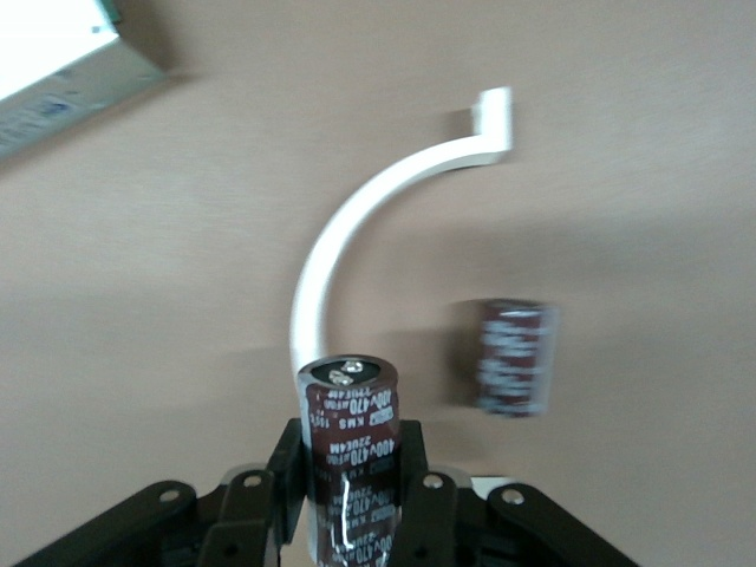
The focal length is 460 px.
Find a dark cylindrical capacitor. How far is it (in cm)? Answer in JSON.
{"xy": [347, 392], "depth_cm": 12.5}
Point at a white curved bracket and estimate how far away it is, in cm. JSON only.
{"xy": [484, 148], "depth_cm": 17.8}
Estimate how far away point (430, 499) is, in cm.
11.0
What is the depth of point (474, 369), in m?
0.214
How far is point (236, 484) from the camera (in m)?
0.117
